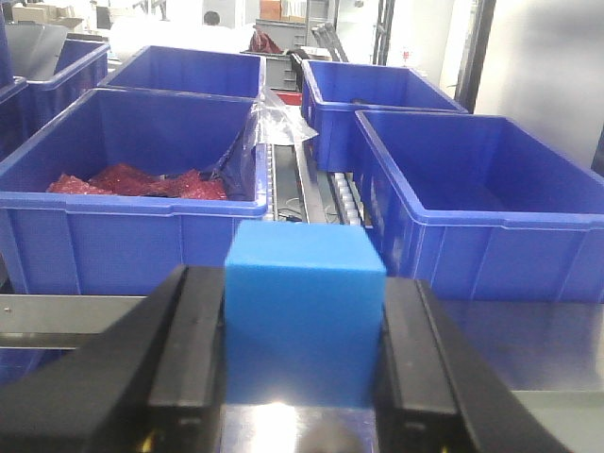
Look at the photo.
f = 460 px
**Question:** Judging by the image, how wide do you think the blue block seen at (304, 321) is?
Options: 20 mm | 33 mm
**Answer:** 33 mm

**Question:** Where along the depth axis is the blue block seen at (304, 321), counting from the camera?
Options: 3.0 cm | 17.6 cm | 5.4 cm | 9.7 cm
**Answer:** 9.7 cm

